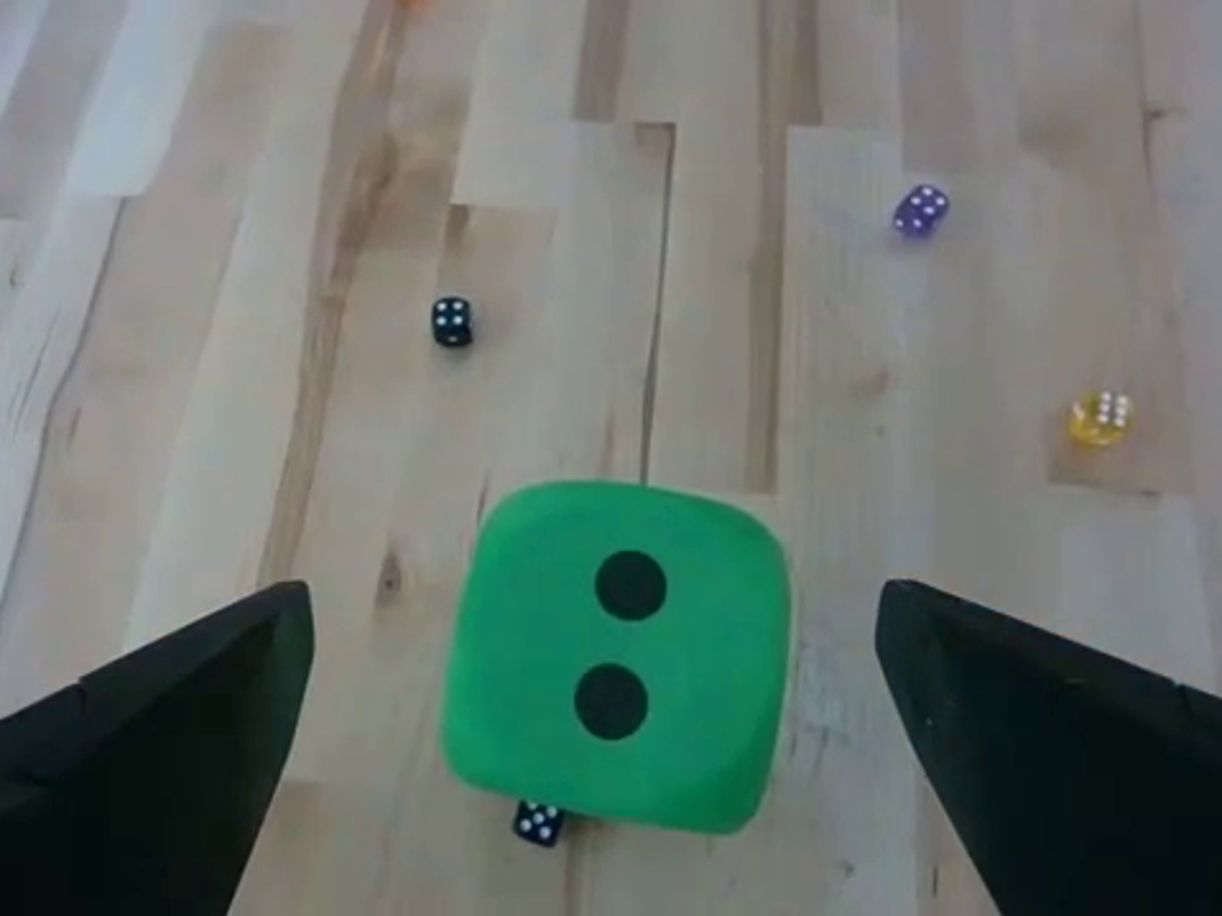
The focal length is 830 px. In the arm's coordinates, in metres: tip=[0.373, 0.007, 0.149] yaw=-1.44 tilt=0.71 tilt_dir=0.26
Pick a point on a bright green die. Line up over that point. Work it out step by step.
Bright green die: at (623, 628)
Where the gripper would land: (611, 677)
Offset right in the picture ≈ 0.004 m
Offset up in the picture ≈ 0.012 m
Picture right, in the arm's axes = (cos(yaw), sin(yaw)) = (cos(-1.44), sin(-1.44)) = (0.130, -0.991)
Picture up, in the arm's axes = (-sin(yaw), cos(yaw)) = (0.991, 0.130)
Move = offset right * picture right + offset up * picture up = 0.004 * (0.130, -0.991) + 0.012 * (0.991, 0.130) = (0.012, -0.002) m
Goal = tip + move = (0.373, 0.007) + (0.012, -0.002) = (0.385, 0.005) m
Distance to move = sqrt(0.012^2 + (-0.002)^2) = 0.012 m
Lined up before moving (within 0.02 m)? 0.012 < 0.02, so yes
